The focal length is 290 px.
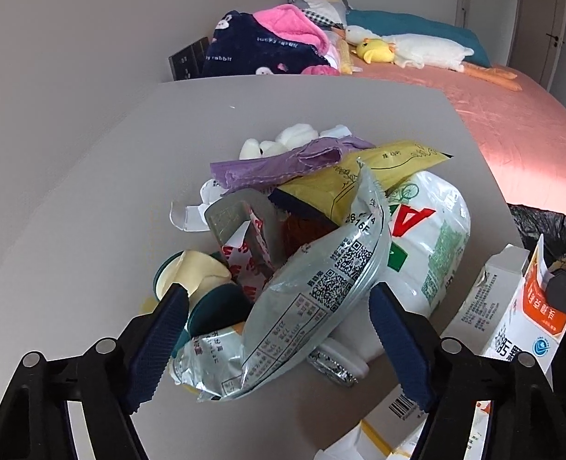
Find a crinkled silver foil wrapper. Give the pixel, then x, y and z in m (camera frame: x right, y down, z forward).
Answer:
[307,297], at (0.010, 0.027, 0.112)

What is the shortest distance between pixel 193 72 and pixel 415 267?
595 mm

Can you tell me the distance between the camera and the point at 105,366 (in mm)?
61

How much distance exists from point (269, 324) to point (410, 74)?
1431 mm

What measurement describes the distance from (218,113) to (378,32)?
1583 mm

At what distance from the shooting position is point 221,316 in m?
0.122

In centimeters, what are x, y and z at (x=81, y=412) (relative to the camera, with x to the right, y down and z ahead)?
(-12.5, 11.5, 11.7)

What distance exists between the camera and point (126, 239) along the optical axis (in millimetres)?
206

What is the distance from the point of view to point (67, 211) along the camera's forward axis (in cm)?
23.5

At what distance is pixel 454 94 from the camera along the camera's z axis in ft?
3.304

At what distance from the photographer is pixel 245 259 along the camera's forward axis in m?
0.138

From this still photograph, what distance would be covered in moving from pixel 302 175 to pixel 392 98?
27.7 cm

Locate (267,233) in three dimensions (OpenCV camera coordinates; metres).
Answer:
(-0.008, 0.002, 0.135)

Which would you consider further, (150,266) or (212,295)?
(150,266)

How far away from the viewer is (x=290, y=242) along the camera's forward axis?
0.151m

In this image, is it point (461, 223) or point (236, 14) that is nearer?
point (461, 223)

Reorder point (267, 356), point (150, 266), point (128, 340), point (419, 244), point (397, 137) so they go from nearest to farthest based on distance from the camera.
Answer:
point (128, 340), point (267, 356), point (419, 244), point (150, 266), point (397, 137)

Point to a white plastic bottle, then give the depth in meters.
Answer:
(432, 246), 0.144 meters

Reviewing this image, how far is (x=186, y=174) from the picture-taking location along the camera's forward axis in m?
0.253
